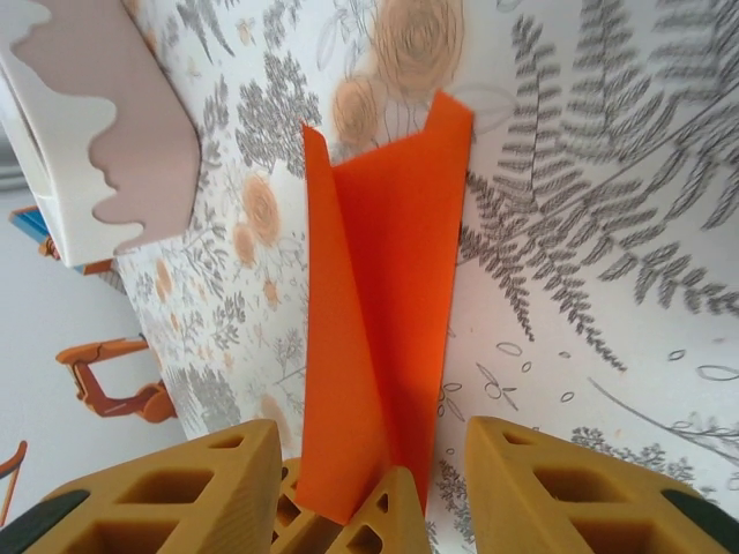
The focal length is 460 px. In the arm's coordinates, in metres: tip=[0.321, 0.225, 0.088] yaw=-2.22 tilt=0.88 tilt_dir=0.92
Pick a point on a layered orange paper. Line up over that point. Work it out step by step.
Layered orange paper: pixel (383, 208)
Where the gripper would land: (567, 317)
Offset right in the picture ≈ -0.073 m
Offset up in the picture ≈ 0.019 m
Picture right, in the arm's axes = (cos(yaw), sin(yaw)) = (cos(-2.22), sin(-2.22)) = (-0.605, -0.797)
Picture up, in the arm's axes = (-sin(yaw), cos(yaw)) = (0.797, -0.605)
Move = offset right × picture right + offset up × picture up = -0.073 × (-0.605, -0.797) + 0.019 × (0.797, -0.605) = (0.059, 0.047) m
Target = tip + move = (0.321, 0.225) + (0.059, 0.047) = (0.380, 0.272) m
Distance to move = √(0.059² + 0.047²) = 0.075 m
Lined up already (within 0.02 m)? 0.075 ≥ 0.02, so no
